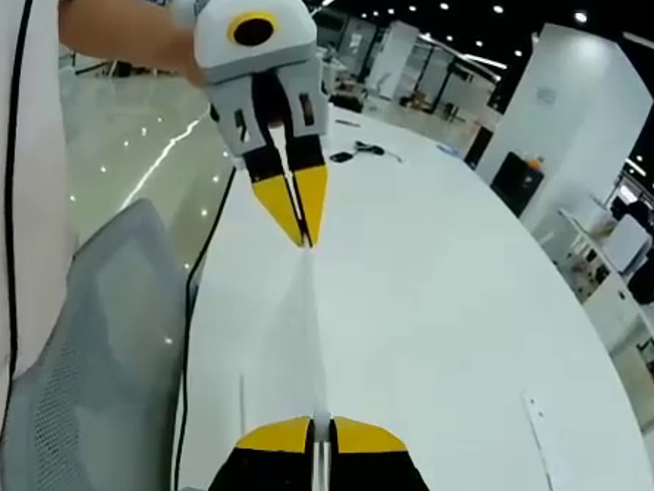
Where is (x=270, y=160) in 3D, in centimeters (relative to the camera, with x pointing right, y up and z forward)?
(-3.7, 5.6, 19.6)

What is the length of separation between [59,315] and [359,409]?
1.191 feet

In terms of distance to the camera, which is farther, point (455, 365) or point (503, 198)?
point (503, 198)

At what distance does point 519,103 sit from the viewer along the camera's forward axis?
2.537 metres

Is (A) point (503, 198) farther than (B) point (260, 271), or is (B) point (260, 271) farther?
(A) point (503, 198)

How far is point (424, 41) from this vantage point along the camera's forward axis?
5.129m

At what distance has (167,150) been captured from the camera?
105.14 inches

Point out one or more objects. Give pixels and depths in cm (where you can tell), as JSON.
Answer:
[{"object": "chair", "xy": [97, 392], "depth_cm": 20.4}, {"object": "bag", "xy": [314, 333]}]

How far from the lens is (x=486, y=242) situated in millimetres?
888

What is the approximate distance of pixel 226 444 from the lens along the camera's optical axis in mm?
277

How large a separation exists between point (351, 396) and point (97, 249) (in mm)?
359

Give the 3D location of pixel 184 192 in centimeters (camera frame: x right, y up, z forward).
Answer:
(-111.5, 43.1, 223.1)

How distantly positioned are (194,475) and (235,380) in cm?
13.3

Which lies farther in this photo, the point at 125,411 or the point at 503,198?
the point at 503,198

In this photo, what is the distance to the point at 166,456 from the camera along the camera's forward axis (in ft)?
0.810

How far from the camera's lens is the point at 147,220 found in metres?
0.354

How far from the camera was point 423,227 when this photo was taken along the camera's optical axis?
31.66 inches

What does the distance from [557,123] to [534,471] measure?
2866mm
